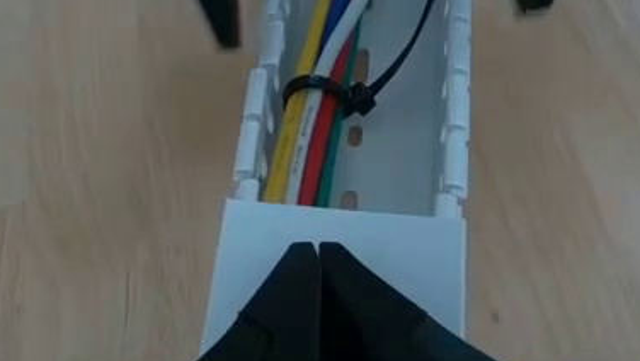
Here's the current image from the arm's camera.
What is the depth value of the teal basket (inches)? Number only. No teal basket visible.
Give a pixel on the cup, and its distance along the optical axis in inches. Cup not visible.
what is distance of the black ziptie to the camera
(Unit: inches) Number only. 5.8
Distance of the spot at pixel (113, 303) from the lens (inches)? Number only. 6.0
